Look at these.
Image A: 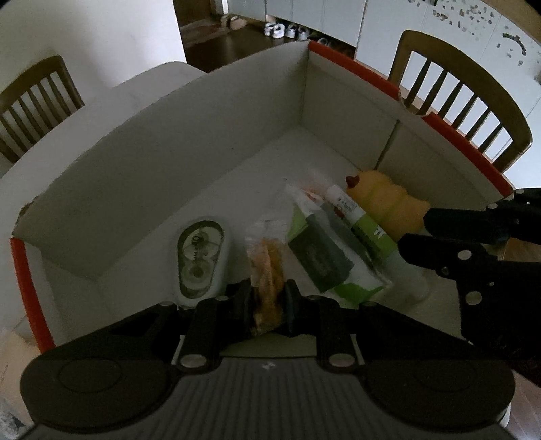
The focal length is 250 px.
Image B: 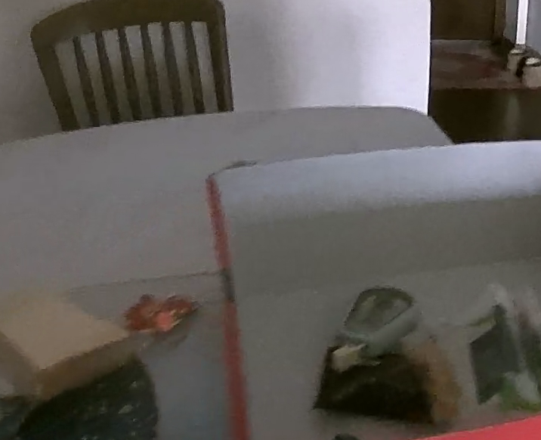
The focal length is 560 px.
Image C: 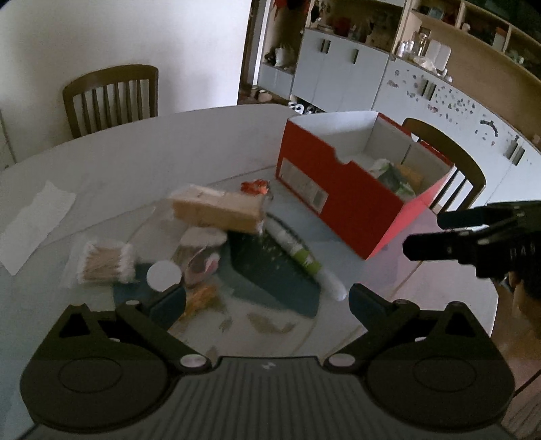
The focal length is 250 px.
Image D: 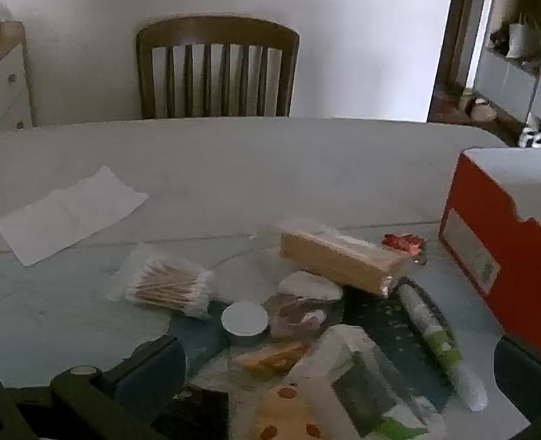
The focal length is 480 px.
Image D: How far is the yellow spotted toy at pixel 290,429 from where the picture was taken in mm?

269mm.

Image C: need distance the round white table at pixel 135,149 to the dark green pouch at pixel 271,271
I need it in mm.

348mm.

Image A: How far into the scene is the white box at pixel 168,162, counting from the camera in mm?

179mm.

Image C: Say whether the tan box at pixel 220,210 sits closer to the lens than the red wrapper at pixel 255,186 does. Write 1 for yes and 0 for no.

1

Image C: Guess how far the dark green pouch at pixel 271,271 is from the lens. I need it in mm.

296mm.

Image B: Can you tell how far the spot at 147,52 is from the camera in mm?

1263mm.

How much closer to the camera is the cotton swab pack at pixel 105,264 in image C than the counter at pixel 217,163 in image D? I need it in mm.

389mm.

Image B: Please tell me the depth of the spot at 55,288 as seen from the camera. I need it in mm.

446mm.

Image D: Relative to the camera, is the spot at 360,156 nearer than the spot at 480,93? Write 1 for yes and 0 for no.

1

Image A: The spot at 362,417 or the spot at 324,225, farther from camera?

The spot at 324,225.

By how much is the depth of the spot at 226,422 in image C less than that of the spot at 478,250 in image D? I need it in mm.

400mm.

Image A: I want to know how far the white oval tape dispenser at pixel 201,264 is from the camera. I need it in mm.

174mm.

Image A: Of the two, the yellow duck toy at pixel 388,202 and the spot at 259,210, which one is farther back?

The spot at 259,210.

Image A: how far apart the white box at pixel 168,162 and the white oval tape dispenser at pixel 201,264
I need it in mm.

81mm.

